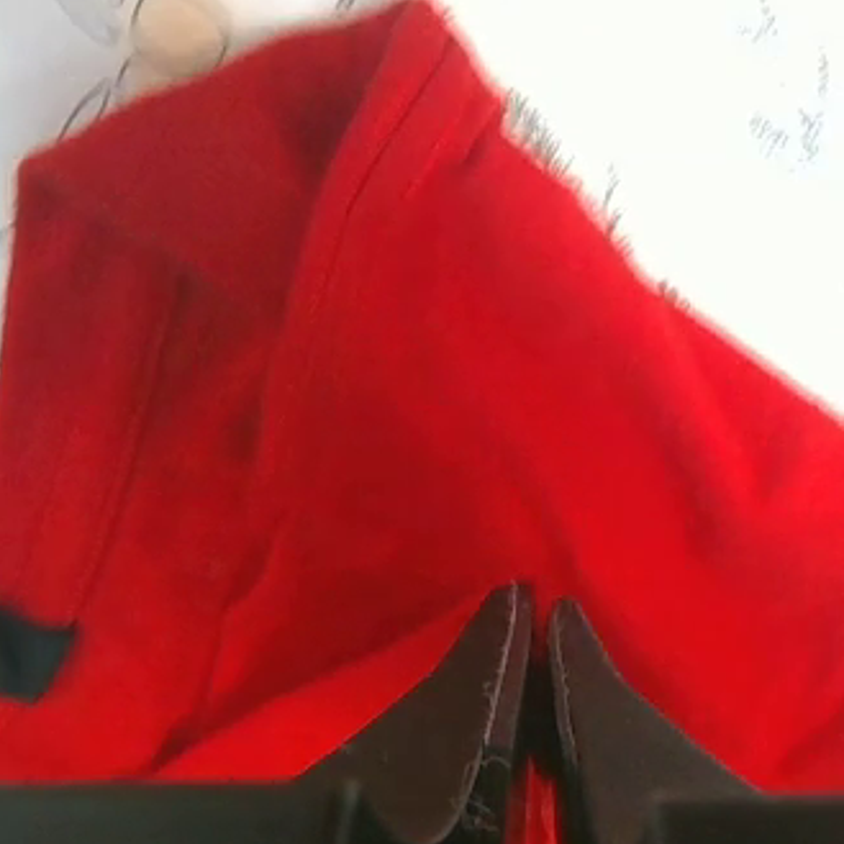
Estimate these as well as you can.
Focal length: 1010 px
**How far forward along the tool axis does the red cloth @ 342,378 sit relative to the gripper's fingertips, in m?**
0.035 metres

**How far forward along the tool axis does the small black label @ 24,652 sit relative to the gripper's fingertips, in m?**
0.008 metres

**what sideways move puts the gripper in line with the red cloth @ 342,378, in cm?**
left: 3.1 centimetres

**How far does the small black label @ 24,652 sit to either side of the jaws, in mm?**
left: 88 millimetres

